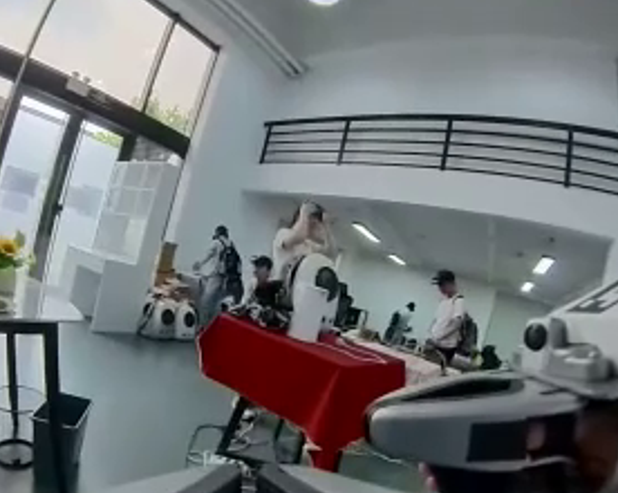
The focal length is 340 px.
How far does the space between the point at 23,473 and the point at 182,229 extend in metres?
4.256

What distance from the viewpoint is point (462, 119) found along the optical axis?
449.6cm

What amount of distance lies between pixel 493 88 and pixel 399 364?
454.1cm

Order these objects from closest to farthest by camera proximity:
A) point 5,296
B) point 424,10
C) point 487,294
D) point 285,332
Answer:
point 5,296, point 285,332, point 424,10, point 487,294

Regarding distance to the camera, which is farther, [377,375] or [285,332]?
[285,332]

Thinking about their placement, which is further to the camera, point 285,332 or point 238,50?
point 238,50

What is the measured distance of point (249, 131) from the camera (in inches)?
229.95

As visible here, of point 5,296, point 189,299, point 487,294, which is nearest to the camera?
point 5,296

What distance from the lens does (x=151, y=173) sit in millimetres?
3453

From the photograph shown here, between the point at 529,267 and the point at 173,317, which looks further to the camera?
the point at 529,267

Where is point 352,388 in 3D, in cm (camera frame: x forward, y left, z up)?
(120.2, -17.6, -52.6)

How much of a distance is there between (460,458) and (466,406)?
0.077ft

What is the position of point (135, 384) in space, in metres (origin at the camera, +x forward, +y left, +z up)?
(2.085, 1.237, -0.986)

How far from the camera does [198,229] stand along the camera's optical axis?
511.6 centimetres

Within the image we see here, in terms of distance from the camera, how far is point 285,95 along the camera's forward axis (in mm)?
6200

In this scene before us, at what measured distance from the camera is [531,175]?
4.000 m

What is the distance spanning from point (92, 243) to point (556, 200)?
579.1cm

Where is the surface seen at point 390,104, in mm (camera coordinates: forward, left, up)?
(5088, -1265, 2158)

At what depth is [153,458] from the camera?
131.5cm

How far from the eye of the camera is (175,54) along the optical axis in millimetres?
4678

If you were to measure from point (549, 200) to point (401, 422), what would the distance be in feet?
15.119

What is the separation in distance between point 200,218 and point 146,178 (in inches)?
66.65

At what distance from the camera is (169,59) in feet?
15.081
